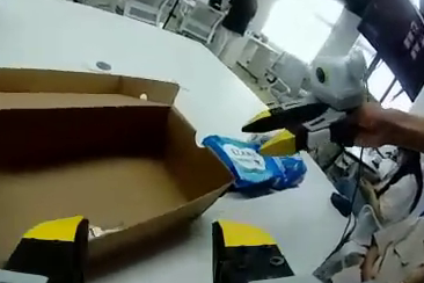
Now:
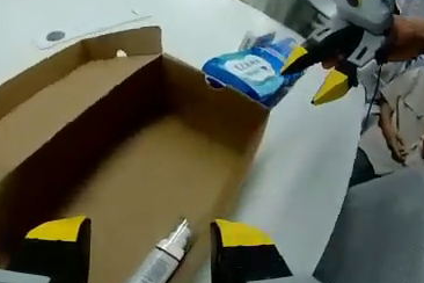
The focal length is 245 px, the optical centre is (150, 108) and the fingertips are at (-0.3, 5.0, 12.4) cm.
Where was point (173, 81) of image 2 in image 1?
[173, 136]
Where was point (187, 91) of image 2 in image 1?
[181, 146]
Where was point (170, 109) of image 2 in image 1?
[160, 155]
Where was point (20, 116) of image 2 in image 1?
[48, 95]
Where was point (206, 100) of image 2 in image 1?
[192, 156]
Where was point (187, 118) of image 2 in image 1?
[170, 166]
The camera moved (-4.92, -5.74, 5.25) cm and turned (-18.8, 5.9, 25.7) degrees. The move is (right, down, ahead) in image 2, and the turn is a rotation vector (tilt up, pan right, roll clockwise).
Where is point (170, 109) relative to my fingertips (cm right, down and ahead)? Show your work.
Same point in image 1: (160, 155)
Lens distortion: small
Without the rotation = (160, 155) rotated by (18.8, -5.9, -25.7) degrees = (137, 73)
Disparity in y = 73 - 109 = -36 px
Pixels from centre = 73 - 108 = -35 px
Depth = (focal length * move down - pixels from centre * move ahead) / disparity = (245 * (-5.74) - (-35) * 5.25) / (-36) = (-1406.3 - (-183.75)) / (-36) = -1222.55 / (-36) = 34.0 cm
Right of the camera = (x - centre x) * depth / focal length = (170 - 150) * 34.0 / 245 = 2.8 cm
Down from the camera = (y - centre y) * depth / focal length = (109 - 108) * 34.0 / 245 = 0.1 cm
From the fingertips = (right, down, depth) - fingertips = (2.8, 0.1, 34.0) - (-0.3, 5.0, 12.4) = (3.1, -4.9, 21.6) cm
Between the fingers? no
